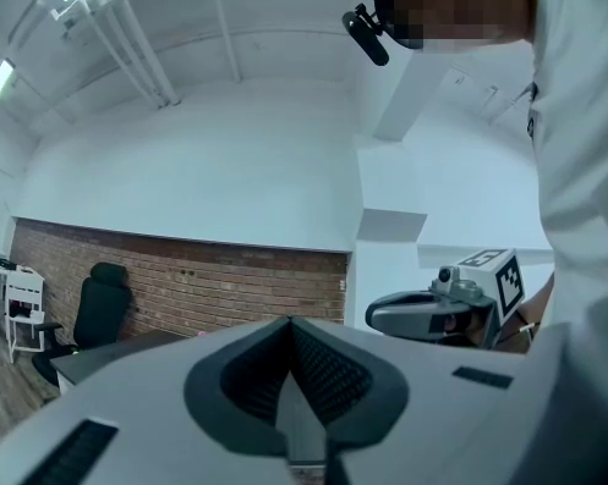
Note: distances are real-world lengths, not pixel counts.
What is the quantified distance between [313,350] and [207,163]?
4.673 feet

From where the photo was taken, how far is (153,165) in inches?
44.61

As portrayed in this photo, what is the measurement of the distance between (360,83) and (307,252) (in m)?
1.317

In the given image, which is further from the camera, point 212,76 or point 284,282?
point 212,76

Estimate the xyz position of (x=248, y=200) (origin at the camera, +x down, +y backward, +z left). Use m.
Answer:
(-0.263, -1.116, 0.348)

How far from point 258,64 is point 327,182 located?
4.465ft

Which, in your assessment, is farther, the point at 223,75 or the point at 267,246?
the point at 223,75

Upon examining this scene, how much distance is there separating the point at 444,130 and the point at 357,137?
3.661ft

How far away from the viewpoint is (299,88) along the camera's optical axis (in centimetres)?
134.7

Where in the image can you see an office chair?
(103, 303)

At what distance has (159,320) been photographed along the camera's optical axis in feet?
3.524

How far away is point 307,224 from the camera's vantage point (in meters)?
1.110

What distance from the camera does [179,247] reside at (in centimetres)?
117.1

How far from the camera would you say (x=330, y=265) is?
121.2 centimetres

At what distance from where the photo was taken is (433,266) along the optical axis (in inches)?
44.33

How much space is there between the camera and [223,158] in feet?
3.822

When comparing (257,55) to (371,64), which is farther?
(257,55)

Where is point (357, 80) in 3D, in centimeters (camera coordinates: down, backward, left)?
(-124.6, -110.9, -45.1)
